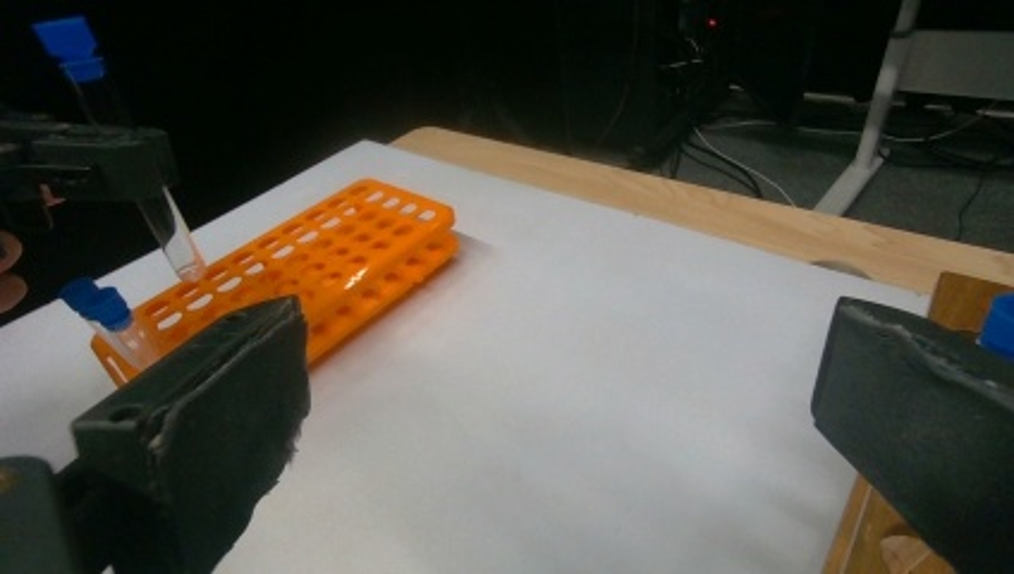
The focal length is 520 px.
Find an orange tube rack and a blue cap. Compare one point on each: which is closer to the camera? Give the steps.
Orange tube rack: pixel (359, 247), depth ≈ 38.5 cm
Blue cap: pixel (65, 34), depth ≈ 19.2 cm
Depths: 19.2 < 38.5
Closer: blue cap
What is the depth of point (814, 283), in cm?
34.4
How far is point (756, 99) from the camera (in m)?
1.735
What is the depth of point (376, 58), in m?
1.399
